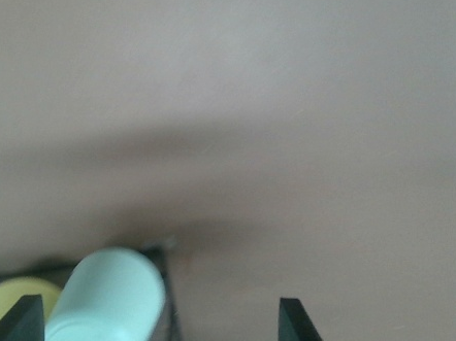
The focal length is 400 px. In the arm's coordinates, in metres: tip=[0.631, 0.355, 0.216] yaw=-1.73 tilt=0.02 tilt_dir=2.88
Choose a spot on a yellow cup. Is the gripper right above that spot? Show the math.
Yellow cup: pixel (1, 298)
Going straight down, the gripper lands at: (178, 193)
Offset right in the picture ≈ -0.130 m
Offset up in the picture ≈ -0.057 m
Picture right, in the arm's axes = (cos(yaw), sin(yaw)) = (cos(-1.73), sin(-1.73)) = (-0.159, -0.987)
Picture up, in the arm's axes = (-sin(yaw), cos(yaw)) = (0.987, -0.159)
Move = offset right * picture right + offset up * picture up = -0.130 * (-0.159, -0.987) + (-0.057) * (0.987, -0.159) = (-0.036, 0.137) m
Target = tip + move = (0.631, 0.355) + (-0.036, 0.137) = (0.595, 0.492) m
Distance to move = sqrt((-0.036)^2 + 0.137^2) = 0.142 m
Lined up (within 0.02 m)? 0.142 >= 0.02, so no
